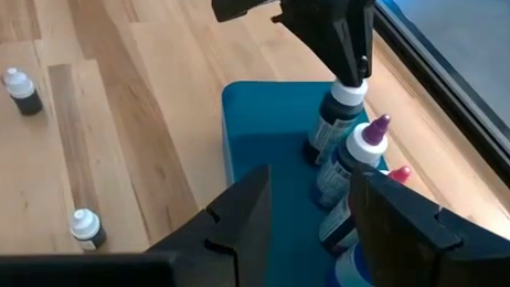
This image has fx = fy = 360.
Operator: Is the direct distance between the cap @ (349, 96) and the gripper's fingertips at most 0.4 m?
Robot: Yes
Operator: If the robot picked up the cap @ (349, 96), which horizontal direction would it need to carry it to reach the white-capped bottle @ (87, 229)?
Robot: left
Operator: In the image, is the cap @ (349, 96) down or up with respect to the white-capped bottle?
Robot: up
